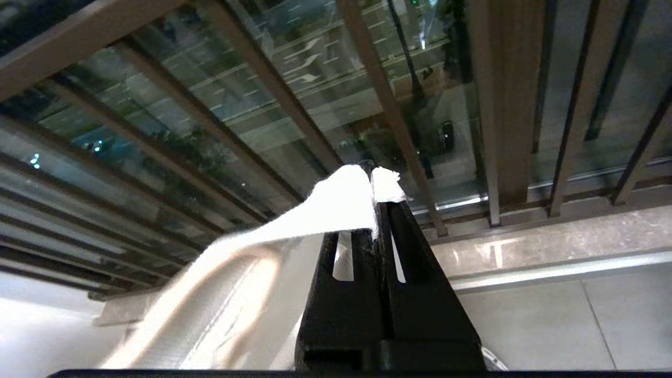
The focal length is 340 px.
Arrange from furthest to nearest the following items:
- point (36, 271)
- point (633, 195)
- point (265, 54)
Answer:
point (36, 271)
point (633, 195)
point (265, 54)

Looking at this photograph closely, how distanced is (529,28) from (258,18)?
32.7 cm

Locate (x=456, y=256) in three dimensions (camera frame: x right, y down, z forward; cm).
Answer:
(30.8, 17.1, 88.9)

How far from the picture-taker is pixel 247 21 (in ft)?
1.335

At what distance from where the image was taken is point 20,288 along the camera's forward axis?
3.761ft

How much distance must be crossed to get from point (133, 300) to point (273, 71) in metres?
1.268

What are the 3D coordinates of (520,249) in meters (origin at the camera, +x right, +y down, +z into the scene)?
(0.449, 0.143, 0.839)

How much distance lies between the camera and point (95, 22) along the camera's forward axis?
359 mm

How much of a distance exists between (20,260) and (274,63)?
122.6cm

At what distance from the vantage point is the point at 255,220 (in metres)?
0.837

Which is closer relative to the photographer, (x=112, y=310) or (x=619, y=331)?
(x=619, y=331)

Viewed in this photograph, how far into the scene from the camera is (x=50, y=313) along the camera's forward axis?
1.223 metres

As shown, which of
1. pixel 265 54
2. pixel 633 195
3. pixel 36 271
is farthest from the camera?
pixel 36 271

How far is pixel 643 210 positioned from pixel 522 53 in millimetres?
603

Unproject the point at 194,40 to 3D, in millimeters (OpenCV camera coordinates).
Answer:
(-180, -188, 424)

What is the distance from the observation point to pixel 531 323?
38.60 inches

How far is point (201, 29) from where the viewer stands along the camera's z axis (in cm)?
41.0

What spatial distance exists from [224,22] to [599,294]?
3.708ft

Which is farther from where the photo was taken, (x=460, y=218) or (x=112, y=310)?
(x=112, y=310)

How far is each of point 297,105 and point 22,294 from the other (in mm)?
1291

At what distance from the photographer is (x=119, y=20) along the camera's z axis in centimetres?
35.7

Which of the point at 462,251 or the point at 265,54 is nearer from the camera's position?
the point at 265,54

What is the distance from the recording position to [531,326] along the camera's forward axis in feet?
3.209
